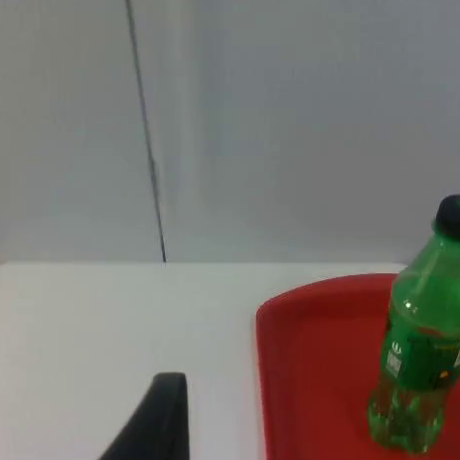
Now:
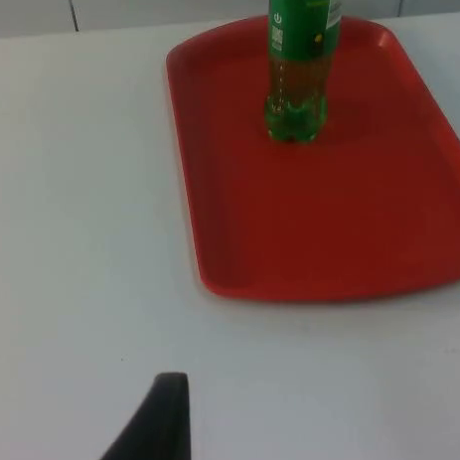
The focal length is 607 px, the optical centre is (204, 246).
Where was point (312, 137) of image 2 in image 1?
[423, 450]
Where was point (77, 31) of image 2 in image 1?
[165, 262]
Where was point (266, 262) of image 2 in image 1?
out of view
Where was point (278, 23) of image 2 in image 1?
[397, 353]
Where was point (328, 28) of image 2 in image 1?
[456, 365]
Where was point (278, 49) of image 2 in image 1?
[393, 374]
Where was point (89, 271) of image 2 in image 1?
out of view
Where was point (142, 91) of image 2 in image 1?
[228, 351]
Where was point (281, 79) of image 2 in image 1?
[393, 397]
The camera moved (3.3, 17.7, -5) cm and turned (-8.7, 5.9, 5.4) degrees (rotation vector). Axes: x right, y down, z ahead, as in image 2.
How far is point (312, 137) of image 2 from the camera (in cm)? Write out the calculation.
Match in image 1: (423, 450)
Lens distortion: small
Corrected for the turn = (423, 450) rotated by (8.7, -5.9, -5.4) degrees = (361, 330)
Shift in y = 330 − 137 = 193 px
Pixels from centre = 330 − 246 = 84 px
Depth = (focal length × move down − pixels from centre × move ahead) / shift = (607 × 17.7 − 84 × (-5)) / 193 = (10743.9 − (-420)) / 193 = 11163.9 / 193 = 57.8 cm
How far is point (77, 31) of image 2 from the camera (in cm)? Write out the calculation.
Match in image 1: (165, 262)
Lens distortion: small
Corrected for the turn = (165, 262) rotated by (8.7, -5.9, -5.4) degrees = (98, 176)
Shift in y = 176 − 31 = 145 px
Pixels from centre = 176 − 246 = -70 px
Depth = (focal length × move down − pixels from centre × move ahead) / shift = (607 × 17.7 − (-70) × (-5)) / 145 = (10743.9 − 350) / 145 = 10393.9 / 145 = 71.7 cm
